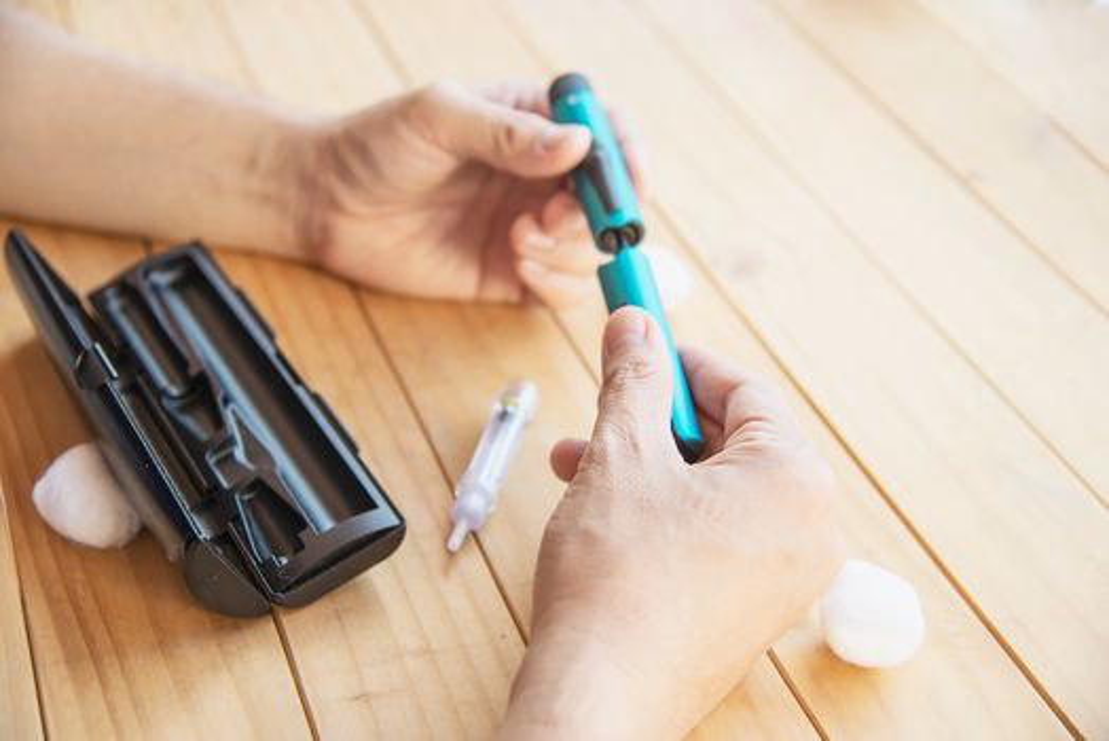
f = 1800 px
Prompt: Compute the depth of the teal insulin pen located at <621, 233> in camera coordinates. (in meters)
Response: 0.673 m

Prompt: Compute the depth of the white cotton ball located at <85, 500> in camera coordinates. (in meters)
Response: 0.625 m

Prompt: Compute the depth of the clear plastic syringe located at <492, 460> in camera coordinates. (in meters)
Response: 0.659 m

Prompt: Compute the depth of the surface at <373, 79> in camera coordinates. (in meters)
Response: 0.831 m

